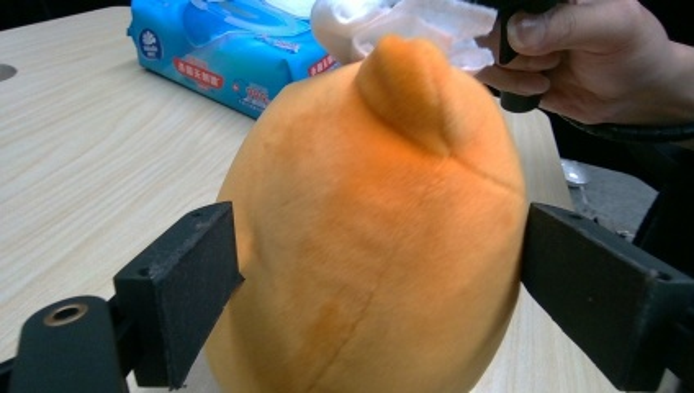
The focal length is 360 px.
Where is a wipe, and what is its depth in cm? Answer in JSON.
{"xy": [351, 23], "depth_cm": 10.5}
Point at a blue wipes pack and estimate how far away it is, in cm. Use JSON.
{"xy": [233, 48], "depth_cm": 28.6}
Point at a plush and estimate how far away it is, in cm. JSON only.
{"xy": [374, 185], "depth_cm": 8.3}
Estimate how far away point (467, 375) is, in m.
0.09
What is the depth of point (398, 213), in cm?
8.9
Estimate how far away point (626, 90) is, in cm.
19.8
